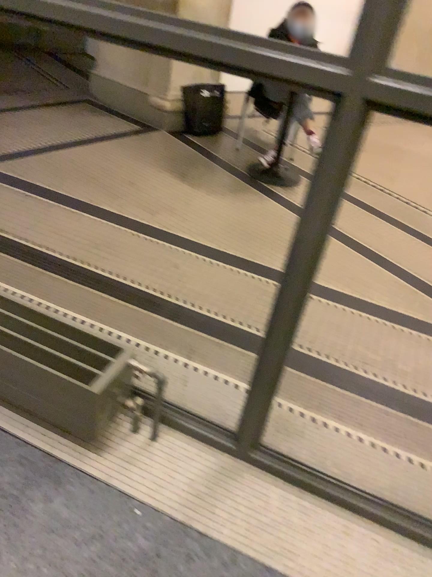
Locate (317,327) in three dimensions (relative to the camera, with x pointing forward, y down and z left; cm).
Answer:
(196, 18, -42)

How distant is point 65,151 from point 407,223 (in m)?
2.99

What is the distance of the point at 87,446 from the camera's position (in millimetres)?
1457

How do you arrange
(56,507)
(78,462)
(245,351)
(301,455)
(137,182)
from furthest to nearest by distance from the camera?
1. (137,182)
2. (245,351)
3. (301,455)
4. (78,462)
5. (56,507)

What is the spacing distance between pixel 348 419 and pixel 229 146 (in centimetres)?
278

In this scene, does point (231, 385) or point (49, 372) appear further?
point (231, 385)

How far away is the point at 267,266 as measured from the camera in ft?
8.33

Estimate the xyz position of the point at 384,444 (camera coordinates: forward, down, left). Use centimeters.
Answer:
(169, 57, -60)

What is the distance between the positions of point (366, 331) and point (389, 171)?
1105mm

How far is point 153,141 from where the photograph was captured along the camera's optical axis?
387 centimetres

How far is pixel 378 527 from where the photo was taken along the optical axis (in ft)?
4.64

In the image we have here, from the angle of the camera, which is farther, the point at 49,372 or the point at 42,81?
the point at 42,81

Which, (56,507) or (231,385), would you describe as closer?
(56,507)

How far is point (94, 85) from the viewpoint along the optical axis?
181 inches

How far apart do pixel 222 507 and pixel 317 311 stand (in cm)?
90

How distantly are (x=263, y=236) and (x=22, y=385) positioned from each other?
171cm

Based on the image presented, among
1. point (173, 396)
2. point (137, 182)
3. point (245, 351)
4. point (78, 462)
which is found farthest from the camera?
point (137, 182)

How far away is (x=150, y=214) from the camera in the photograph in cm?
285

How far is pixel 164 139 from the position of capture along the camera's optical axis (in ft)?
12.9

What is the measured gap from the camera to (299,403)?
1775 millimetres

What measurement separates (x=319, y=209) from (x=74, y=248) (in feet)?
5.49

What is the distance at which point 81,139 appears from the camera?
370 centimetres

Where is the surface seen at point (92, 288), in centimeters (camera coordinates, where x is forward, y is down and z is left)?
(215, 3, 55)
